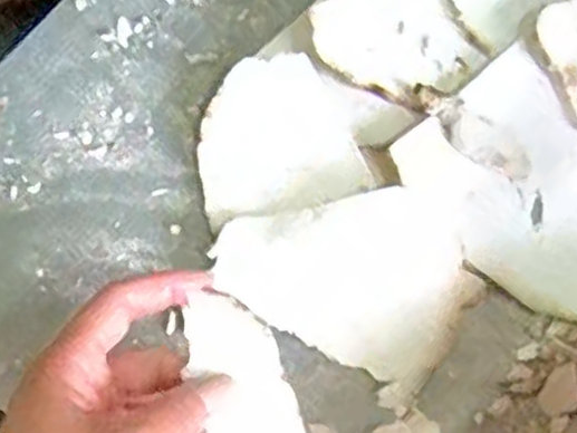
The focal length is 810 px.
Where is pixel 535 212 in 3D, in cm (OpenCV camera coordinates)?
(12.8, -0.2, 42.4)

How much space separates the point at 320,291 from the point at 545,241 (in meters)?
0.117

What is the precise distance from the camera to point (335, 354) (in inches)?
15.86

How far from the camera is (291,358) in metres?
0.399

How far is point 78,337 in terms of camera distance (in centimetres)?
31.3

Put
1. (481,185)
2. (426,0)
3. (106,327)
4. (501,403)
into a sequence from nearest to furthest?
(106,327), (501,403), (481,185), (426,0)

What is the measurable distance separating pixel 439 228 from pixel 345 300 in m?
0.061

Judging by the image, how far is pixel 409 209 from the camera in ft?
1.378

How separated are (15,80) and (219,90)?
0.430 ft

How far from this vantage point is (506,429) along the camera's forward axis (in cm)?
38.1

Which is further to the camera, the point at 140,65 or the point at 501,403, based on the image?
the point at 140,65

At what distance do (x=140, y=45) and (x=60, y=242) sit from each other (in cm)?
14.4

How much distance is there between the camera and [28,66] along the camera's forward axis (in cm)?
49.9

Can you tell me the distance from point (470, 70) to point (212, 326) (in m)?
0.229

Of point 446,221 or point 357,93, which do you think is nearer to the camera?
point 446,221

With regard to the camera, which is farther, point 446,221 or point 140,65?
point 140,65

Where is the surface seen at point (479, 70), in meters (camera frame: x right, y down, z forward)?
(0.108, -0.082, 0.461)

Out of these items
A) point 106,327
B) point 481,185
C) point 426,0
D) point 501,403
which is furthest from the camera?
point 426,0

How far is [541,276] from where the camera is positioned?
0.409 meters

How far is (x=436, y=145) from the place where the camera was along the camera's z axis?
438 millimetres

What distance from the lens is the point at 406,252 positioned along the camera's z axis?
1.359 feet

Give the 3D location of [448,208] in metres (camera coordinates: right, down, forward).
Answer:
(0.082, -0.004, 0.421)

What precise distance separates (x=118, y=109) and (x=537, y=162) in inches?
9.53
